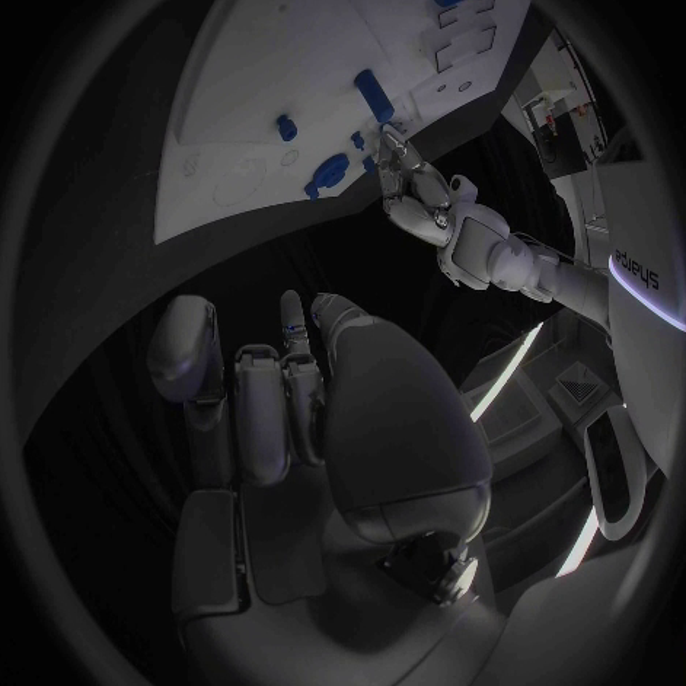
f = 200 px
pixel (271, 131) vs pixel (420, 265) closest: pixel (271, 131)
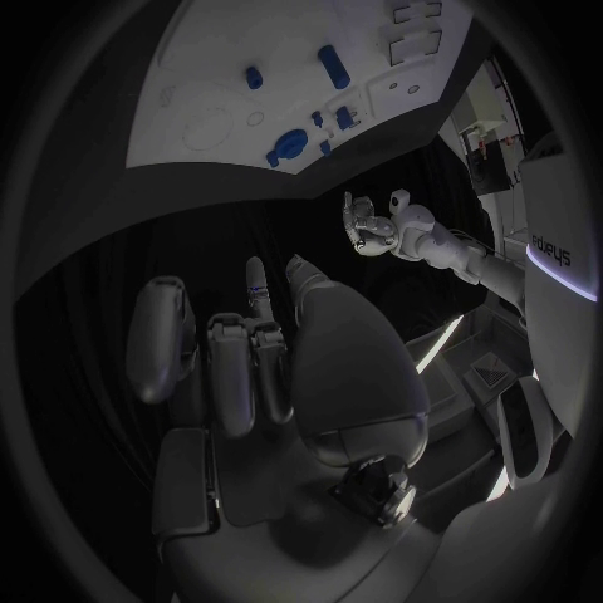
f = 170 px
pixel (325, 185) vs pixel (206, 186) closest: pixel (206, 186)
